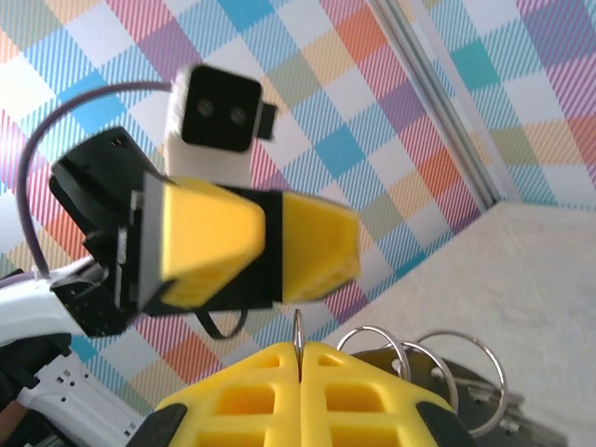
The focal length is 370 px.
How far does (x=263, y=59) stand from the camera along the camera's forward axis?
0.732 meters

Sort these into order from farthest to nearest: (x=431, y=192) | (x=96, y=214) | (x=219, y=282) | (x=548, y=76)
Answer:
(x=431, y=192) → (x=548, y=76) → (x=96, y=214) → (x=219, y=282)

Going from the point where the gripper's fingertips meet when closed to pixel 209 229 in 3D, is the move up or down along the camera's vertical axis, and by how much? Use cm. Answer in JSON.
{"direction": "up", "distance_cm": 3.3}

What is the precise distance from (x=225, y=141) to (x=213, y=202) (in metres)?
0.084

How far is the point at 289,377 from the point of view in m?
0.073

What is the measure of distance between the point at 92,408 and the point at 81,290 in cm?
24.8

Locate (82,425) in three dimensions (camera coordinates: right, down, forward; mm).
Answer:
(-249, 236, 427)

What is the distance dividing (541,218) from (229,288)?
701 millimetres

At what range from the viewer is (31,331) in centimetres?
34.1

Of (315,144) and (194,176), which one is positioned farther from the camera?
(315,144)

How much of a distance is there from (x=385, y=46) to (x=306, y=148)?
0.909ft

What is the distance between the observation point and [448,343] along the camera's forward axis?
56.1 centimetres

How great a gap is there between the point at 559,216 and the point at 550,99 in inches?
8.30

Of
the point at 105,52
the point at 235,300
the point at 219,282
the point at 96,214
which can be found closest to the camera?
the point at 219,282

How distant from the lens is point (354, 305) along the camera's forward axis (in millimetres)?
850

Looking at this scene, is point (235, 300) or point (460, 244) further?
point (460, 244)

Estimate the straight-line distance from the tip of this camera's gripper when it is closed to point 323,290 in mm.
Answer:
79

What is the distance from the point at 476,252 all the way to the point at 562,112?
279 millimetres

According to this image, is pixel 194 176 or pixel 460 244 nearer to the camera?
pixel 194 176

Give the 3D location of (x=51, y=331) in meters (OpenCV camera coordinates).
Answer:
(-0.218, 0.096, 0.327)

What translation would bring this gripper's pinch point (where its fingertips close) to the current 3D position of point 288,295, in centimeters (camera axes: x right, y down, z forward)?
(-0.4, 0.0, 8.7)

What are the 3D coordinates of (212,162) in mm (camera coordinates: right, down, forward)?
(-44, -34, 201)

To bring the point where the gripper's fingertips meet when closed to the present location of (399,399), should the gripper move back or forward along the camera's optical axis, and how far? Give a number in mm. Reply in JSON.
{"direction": "back", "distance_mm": 29}

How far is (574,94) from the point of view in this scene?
0.546 meters

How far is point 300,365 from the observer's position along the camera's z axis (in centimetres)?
7.8

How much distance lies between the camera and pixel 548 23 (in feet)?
1.689

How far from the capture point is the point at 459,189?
865 mm
